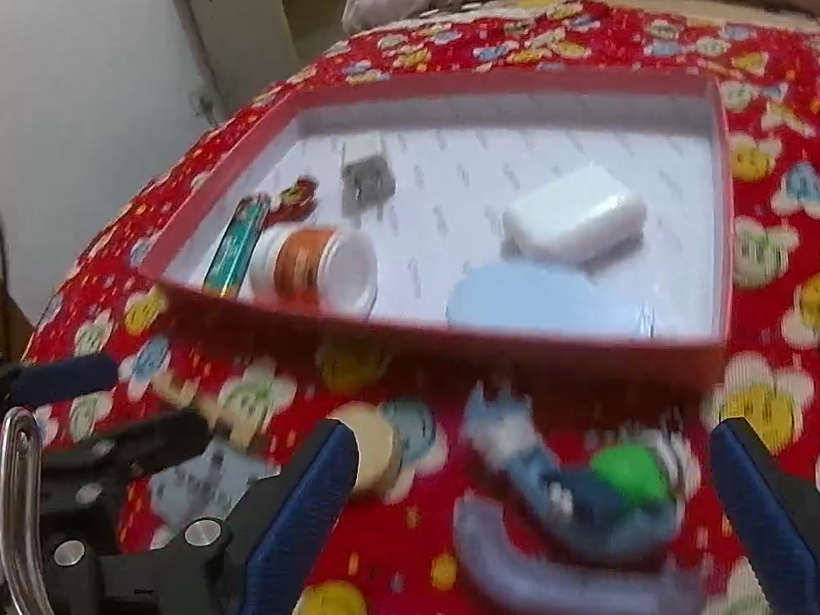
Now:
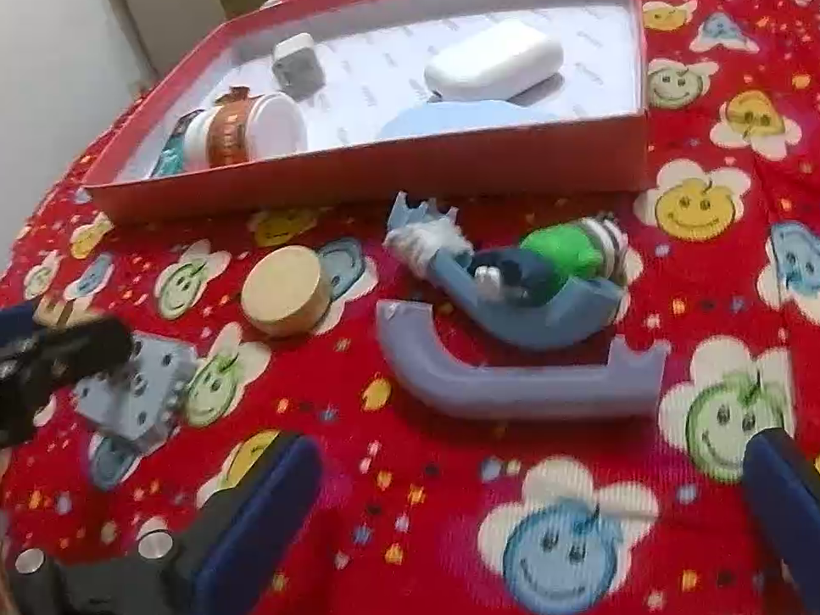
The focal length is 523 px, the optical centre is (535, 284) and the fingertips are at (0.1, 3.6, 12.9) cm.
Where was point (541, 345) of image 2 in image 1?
[599, 554]
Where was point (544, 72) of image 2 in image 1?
[623, 234]
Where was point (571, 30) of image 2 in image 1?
[653, 168]
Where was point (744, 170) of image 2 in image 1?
[809, 375]
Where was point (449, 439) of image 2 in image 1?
out of view
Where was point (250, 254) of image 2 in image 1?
[317, 393]
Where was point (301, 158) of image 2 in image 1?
[373, 325]
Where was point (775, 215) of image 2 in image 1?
out of view
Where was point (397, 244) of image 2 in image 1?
[473, 444]
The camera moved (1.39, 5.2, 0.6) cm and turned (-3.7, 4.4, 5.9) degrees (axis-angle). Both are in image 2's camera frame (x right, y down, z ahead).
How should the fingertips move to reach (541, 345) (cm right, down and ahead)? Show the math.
Same point in image 1: (599, 554)
Lens distortion: too large to triangulate
Depth ~ 13.5 cm
Right of the camera = (x - centre x) * depth / focal length = (541 - 535) * 13.5 / 523 = 0.2 cm
Down from the camera = (y - centre y) * depth / focal length = (345 - 284) * 13.5 / 523 = 1.6 cm
Offset = (right, down, depth) - fingertips = (0.2, 1.6, 13.5) - (0.1, 3.6, 12.9) = (0.1, -2.0, 0.6) cm
Would the fingertips close on that exact spot? no
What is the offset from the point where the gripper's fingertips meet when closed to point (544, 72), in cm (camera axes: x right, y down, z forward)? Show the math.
Same point in image 1: (623, 234)
Lens distortion: too large to triangulate
Depth ~ 20.7 cm
Right of the camera ~ 0.4 cm
Down from the camera ~ -8.9 cm
Offset = (right, down, depth) - fingertips = (0.4, -8.9, 20.7) - (0.1, 3.6, 12.9) = (0.3, -12.5, 7.8) cm
Would the fingertips close on that exact spot? no
